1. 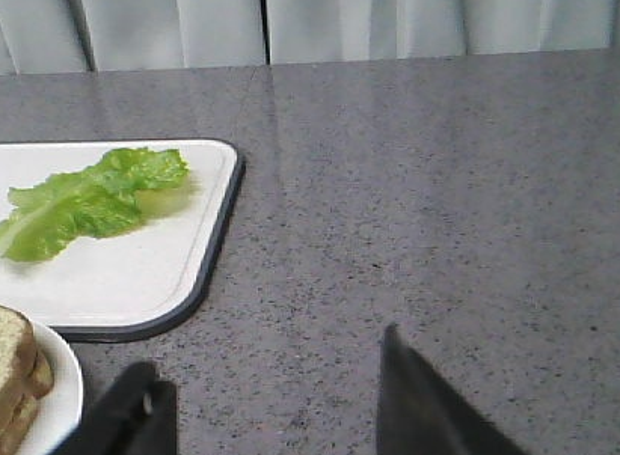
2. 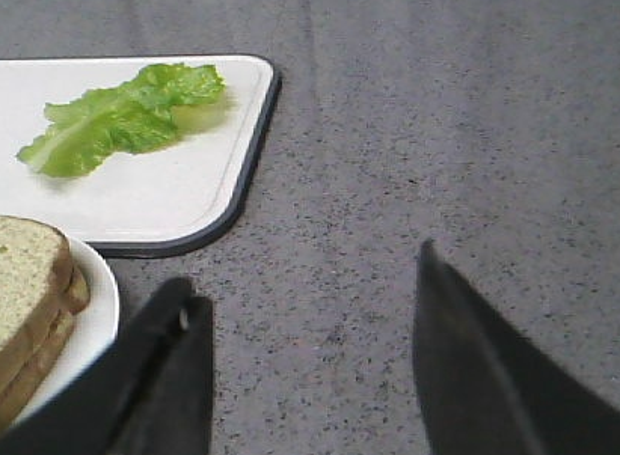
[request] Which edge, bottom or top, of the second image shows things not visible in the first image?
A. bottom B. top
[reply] A
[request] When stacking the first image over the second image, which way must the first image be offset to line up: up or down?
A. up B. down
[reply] A
